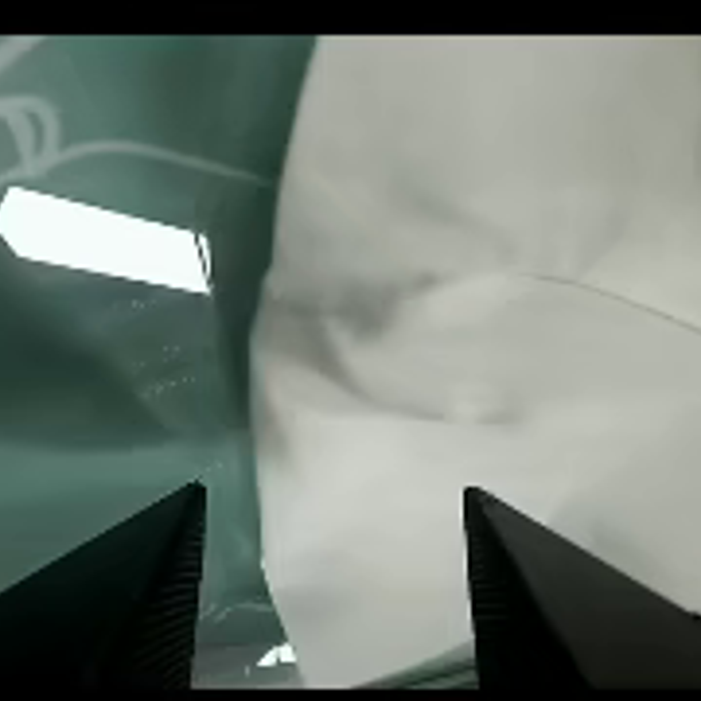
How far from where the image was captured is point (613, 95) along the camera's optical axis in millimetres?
162

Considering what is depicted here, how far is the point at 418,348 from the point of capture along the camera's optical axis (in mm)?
189

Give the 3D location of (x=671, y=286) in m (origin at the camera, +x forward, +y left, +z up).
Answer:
(0.221, -0.076, 0.015)

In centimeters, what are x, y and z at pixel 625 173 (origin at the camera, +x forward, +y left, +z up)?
(18.0, -5.2, 3.4)

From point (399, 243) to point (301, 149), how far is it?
0.032 metres

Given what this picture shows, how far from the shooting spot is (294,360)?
17.2 centimetres

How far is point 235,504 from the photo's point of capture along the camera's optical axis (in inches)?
7.87

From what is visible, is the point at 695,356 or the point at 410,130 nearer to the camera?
the point at 410,130

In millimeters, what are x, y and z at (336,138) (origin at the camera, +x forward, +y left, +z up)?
(138, 2, 31)

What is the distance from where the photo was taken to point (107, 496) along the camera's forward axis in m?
0.176

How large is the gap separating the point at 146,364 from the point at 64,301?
22 mm

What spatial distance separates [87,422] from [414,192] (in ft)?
0.219

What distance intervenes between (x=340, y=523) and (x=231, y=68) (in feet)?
0.441

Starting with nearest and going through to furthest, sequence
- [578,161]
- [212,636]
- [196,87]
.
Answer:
[196,87] → [578,161] → [212,636]

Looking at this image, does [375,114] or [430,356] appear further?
[430,356]

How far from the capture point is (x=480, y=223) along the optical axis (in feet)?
0.556

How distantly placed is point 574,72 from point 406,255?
41mm

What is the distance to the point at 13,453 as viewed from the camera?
154 mm

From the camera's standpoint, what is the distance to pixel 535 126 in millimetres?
157

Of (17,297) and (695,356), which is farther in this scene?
(695,356)

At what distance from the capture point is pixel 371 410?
19.8 cm

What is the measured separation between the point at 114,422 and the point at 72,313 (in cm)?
2.9

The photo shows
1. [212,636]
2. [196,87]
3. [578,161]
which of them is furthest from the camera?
[212,636]
